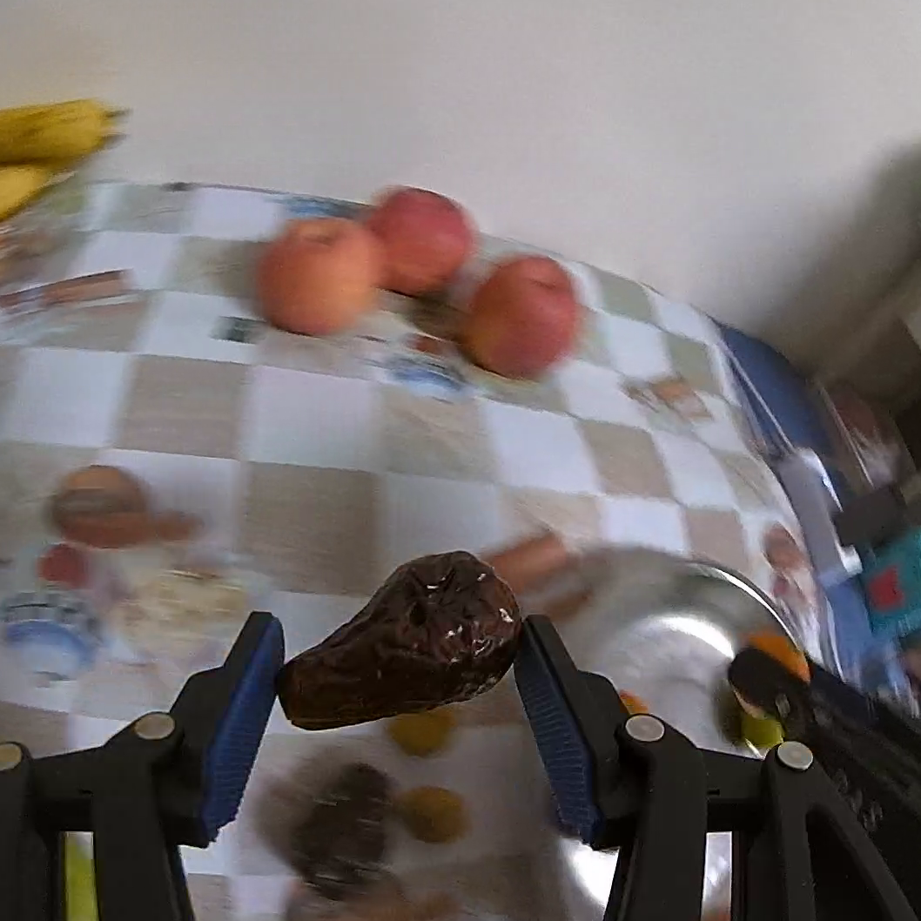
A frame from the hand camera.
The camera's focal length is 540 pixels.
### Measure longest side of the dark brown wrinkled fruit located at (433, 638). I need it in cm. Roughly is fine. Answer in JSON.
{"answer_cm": 5}

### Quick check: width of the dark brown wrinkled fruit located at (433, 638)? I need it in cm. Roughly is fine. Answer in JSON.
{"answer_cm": 3}

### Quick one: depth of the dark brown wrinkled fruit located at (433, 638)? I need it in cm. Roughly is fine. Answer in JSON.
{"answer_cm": 11}

